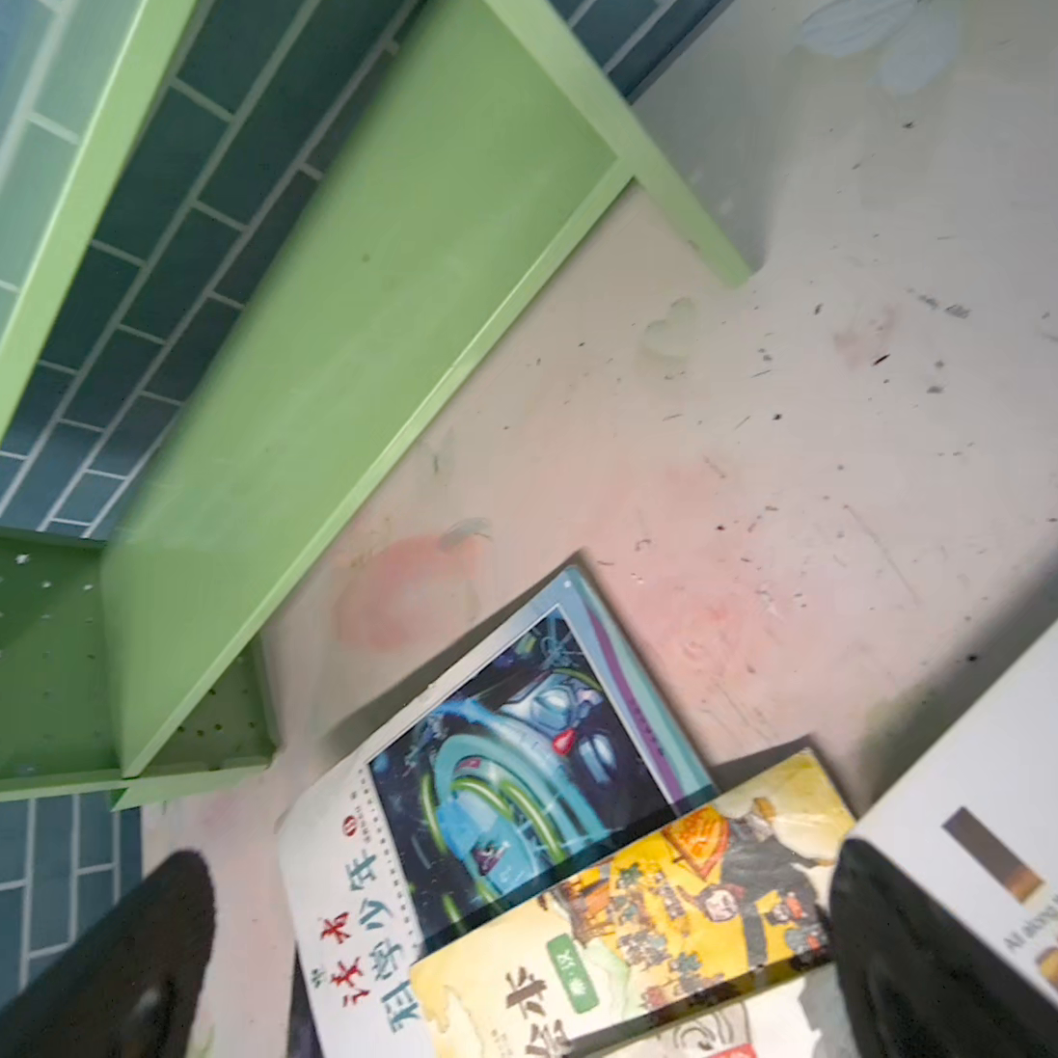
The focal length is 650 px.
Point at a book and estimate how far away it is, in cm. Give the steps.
Pixel: (535, 758)
Endpoints: (307, 978), (642, 670)
Apparent size = √((642 − 307)² + (978 − 670)²) = 455 px
True size ≈ 25.8 cm
Depth = focal length × true size / apparent size = 650 × 25.8 / 455 = 36.9 cm
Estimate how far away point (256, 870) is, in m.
0.549
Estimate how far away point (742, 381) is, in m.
0.342
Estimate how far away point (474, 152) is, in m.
0.316
